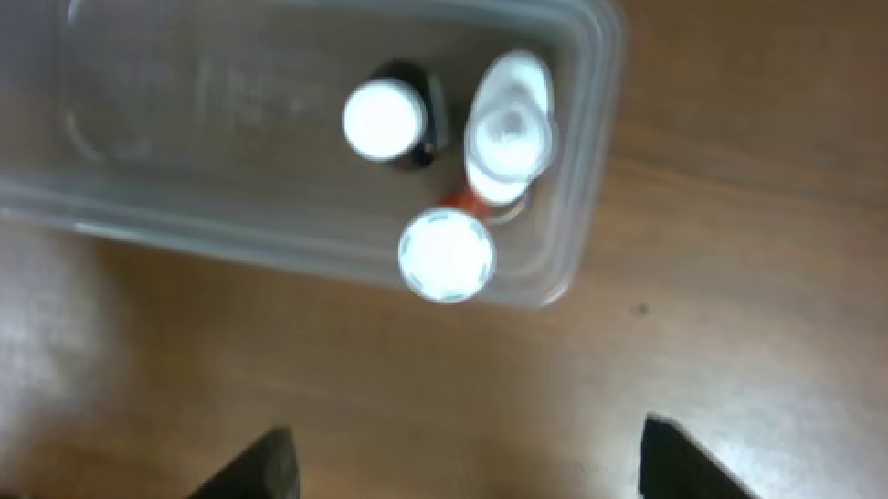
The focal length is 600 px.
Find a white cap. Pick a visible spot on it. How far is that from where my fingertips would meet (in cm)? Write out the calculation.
Where the fingertips would meet: at (444, 460), depth ≈ 9.5 cm
White cap: at (444, 244), depth ≈ 21.6 cm
Ahead = object depth − fingertip depth = 21.6 − 9.5 = 12.1 cm
Right of the fingertips ≈ 0.0 cm
Down from the fingertips ≈ -3.4 cm
Straight-line distance = √(ahead² + right² + down²) = √(12.1² + 0.0² + (-3.4)²) = 12.6 cm
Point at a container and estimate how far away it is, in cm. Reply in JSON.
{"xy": [141, 55], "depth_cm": 34.9}
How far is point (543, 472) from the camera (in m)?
0.391
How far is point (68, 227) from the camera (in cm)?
37.9
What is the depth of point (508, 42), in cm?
33.0
